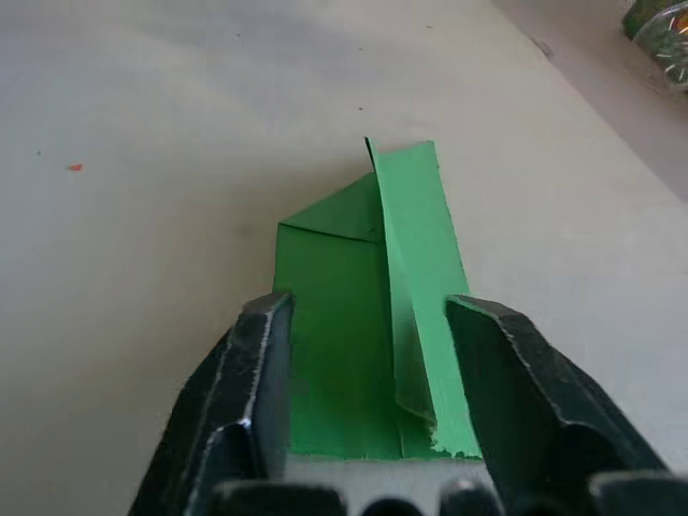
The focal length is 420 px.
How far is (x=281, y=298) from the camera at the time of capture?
0.280 feet

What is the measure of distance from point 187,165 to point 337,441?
0.105 m

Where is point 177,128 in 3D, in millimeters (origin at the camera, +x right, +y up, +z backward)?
(-62, 48, -157)

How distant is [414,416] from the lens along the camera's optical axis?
0.102 meters

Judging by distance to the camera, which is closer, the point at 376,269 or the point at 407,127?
the point at 376,269

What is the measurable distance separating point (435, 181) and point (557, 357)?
115 millimetres

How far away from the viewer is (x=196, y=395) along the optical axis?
2.45 inches

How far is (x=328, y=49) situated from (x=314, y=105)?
5.2cm

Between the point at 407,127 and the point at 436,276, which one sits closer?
the point at 436,276

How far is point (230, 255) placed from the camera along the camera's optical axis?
0.428ft

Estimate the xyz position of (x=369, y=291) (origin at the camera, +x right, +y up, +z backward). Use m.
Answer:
(0.007, -0.011, -0.124)

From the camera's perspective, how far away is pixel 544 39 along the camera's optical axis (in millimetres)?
319

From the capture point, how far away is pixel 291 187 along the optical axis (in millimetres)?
154

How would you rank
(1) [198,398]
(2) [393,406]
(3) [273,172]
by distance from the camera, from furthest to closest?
(3) [273,172]
(2) [393,406]
(1) [198,398]

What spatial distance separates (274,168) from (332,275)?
5.5 cm

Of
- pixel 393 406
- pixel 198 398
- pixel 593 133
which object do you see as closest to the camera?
pixel 198 398

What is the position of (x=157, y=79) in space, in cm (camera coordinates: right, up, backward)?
(-7.6, 7.2, -17.1)

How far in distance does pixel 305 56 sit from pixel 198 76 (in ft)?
0.195

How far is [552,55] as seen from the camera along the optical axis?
0.303m

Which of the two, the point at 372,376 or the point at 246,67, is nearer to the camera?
the point at 372,376

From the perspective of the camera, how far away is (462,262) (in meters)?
0.147

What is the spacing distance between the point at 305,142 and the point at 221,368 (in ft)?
0.404

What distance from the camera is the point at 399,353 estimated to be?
0.365ft
